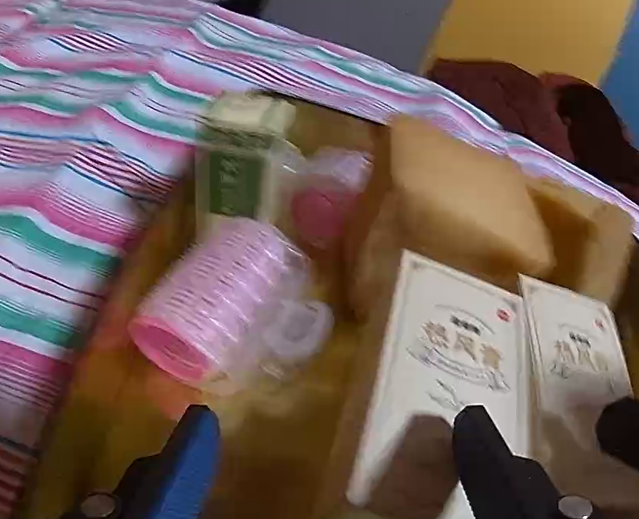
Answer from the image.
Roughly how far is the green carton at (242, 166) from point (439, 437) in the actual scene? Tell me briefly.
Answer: Looks like 12.1 cm.
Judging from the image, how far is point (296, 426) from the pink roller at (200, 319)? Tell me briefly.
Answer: It's about 5.4 cm.
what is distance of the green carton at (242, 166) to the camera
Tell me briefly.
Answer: Looks like 17.8 cm.
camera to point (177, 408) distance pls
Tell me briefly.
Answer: 15.7 cm, roughly.
